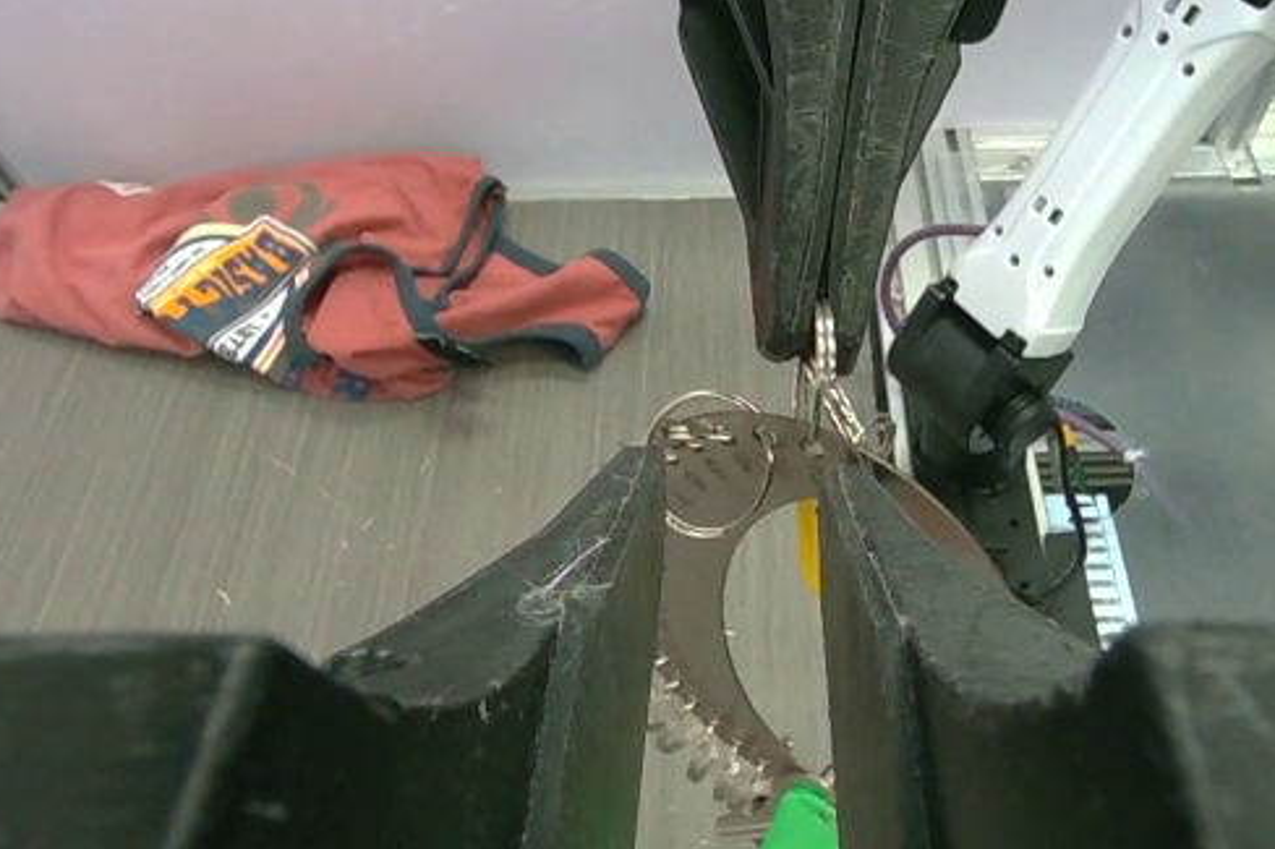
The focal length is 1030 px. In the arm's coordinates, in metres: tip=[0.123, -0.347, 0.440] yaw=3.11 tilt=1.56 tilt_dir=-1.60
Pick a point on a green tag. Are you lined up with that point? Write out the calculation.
Green tag: pixel (800, 821)
Where the gripper would land if lowered vertically: (743, 528)
Offset right in the picture ≈ 0.008 m
Offset up in the picture ≈ -0.020 m
Picture right, in the arm's axes = (cos(yaw), sin(yaw)) = (cos(3.11), sin(3.11)) = (-1.000, 0.032)
Picture up, in the arm's axes = (-sin(yaw), cos(yaw)) = (-0.032, -1.000)
Move = offset right × picture right + offset up × picture up = 0.008 × (-1.000, 0.032) + (-0.020) × (-0.032, -1.000) = (-0.007, 0.020) m
New position = tip + move = (0.123, -0.347) + (-0.007, 0.020) = (0.116, -0.327) m
Distance to move = √((-0.007)² + 0.020²) = 0.021 m
Lined up (within 0.02 m)? 0.021 ≥ 0.02, so no
